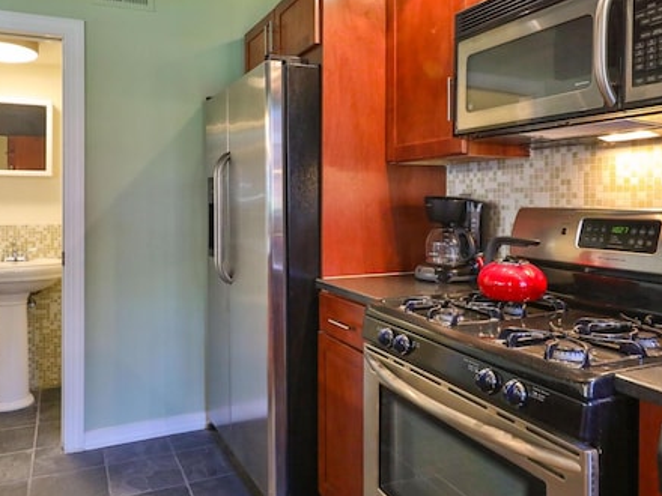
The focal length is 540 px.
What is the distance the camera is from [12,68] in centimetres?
331

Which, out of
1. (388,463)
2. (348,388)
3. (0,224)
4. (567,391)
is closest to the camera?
(567,391)

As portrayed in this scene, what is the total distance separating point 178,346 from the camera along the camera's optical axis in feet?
9.42

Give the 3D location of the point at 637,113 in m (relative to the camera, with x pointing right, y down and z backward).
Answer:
(0.71, -0.32, -1.30)

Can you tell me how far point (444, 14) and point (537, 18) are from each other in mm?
465

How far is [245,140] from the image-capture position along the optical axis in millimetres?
2188

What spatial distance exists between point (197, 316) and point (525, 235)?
176cm

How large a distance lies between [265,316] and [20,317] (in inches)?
75.9

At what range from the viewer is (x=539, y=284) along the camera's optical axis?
1554mm

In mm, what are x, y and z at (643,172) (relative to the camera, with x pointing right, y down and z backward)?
(919, -227, -1645)

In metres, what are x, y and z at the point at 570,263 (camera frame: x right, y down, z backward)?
(0.73, 0.05, -1.71)

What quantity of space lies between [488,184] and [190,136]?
60.9 inches

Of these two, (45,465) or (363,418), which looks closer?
(363,418)

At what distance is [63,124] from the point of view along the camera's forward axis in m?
2.53

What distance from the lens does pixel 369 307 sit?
171 cm

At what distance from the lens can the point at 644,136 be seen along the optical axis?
160 centimetres

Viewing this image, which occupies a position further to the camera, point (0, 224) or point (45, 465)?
point (0, 224)

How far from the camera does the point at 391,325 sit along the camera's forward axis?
1.57 meters

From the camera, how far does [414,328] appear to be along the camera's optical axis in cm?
147

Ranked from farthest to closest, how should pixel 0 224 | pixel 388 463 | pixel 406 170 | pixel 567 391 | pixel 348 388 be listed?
pixel 0 224
pixel 406 170
pixel 348 388
pixel 388 463
pixel 567 391

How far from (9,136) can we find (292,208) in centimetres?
236

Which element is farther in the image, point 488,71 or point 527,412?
point 488,71

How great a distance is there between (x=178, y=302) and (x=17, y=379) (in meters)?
1.19
